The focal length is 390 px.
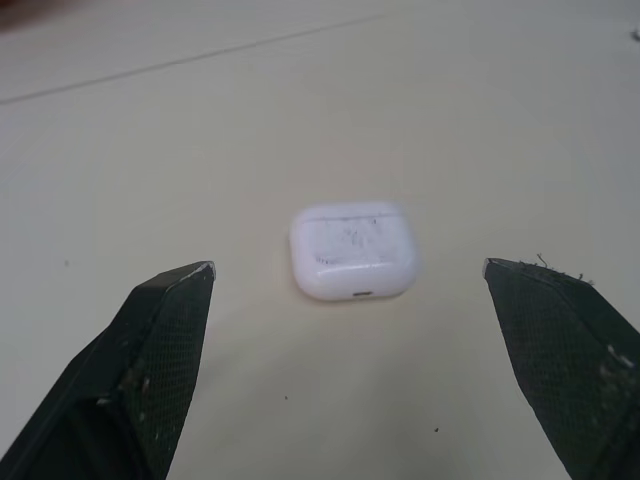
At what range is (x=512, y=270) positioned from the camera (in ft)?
0.292

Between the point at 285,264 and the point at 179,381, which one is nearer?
the point at 179,381

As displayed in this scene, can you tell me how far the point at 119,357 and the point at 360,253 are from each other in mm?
105

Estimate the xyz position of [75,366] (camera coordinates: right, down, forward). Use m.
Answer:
(-0.039, 0.019, 0.060)

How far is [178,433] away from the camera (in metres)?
0.073

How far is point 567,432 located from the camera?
0.069m

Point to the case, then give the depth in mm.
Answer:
[353, 250], 154 mm

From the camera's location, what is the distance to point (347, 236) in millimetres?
158

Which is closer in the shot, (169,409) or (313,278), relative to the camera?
(169,409)

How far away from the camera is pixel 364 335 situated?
0.151 m

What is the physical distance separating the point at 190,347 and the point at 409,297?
105mm

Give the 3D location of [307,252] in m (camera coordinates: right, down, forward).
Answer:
(-0.006, 0.004, 0.154)

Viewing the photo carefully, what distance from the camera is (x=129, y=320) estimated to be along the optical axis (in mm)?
66

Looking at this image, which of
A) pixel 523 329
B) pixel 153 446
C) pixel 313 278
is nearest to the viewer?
pixel 153 446

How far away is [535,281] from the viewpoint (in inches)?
3.14

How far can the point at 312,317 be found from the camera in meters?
0.157

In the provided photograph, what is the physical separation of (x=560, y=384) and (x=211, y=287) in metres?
0.078

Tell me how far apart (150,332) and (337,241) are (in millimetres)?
99
